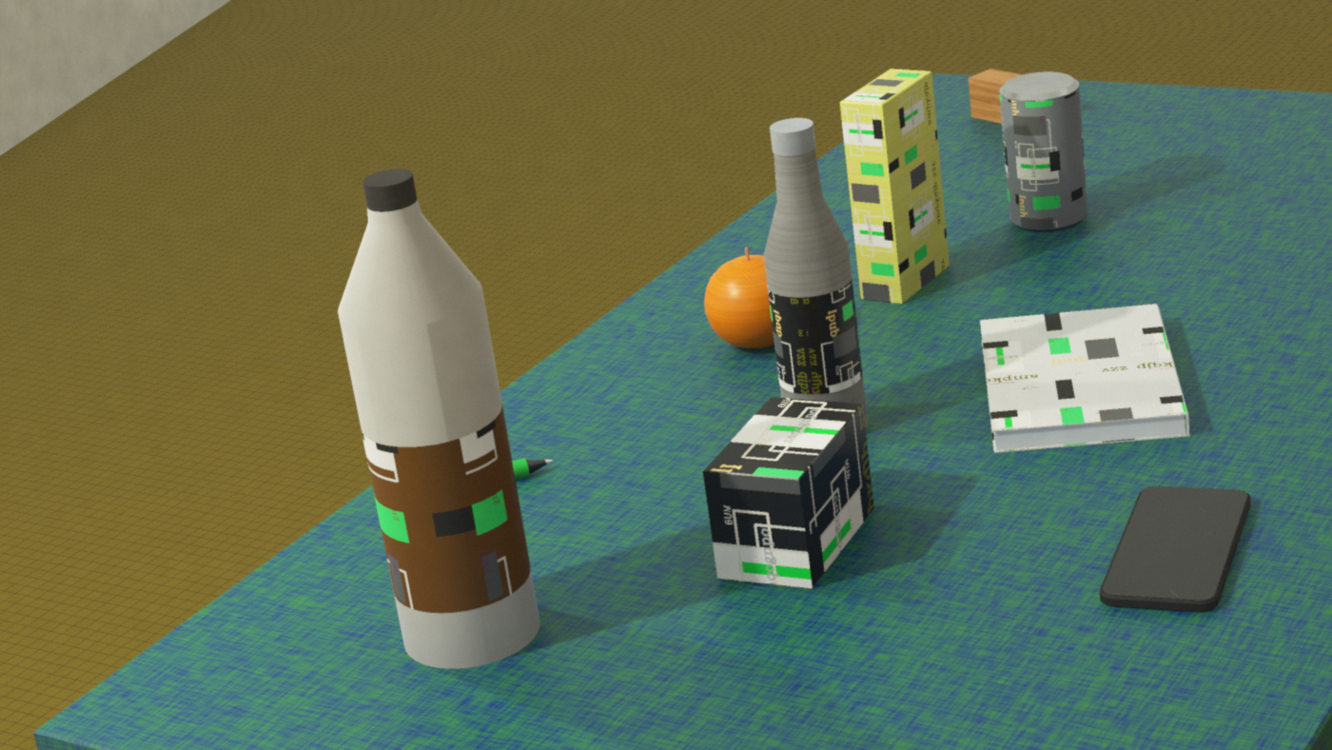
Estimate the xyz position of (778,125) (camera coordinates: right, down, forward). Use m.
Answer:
(0.078, -0.172, 1.738)

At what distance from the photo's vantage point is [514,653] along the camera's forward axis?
5.195ft

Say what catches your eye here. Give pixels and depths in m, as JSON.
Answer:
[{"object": "bottle", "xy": [810, 279], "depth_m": 1.748}, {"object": "phone", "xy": [1176, 549], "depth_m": 1.577}]

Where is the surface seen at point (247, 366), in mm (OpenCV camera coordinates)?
(-636, -12, 3828)

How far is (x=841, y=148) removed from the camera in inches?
93.72

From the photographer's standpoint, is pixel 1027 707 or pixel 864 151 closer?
pixel 1027 707

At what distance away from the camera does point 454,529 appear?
1.536 metres

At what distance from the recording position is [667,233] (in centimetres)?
411.6

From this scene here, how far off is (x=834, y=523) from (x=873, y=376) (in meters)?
0.281

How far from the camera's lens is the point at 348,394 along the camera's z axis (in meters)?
3.679

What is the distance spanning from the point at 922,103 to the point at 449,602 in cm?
66.4

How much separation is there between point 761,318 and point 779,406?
264mm

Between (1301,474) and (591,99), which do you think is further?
(591,99)

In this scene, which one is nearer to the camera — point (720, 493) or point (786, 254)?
point (720, 493)

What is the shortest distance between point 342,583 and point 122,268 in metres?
2.722

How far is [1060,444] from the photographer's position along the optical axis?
1748 millimetres

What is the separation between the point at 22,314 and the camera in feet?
13.671

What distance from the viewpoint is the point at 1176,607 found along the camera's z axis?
4.994 ft
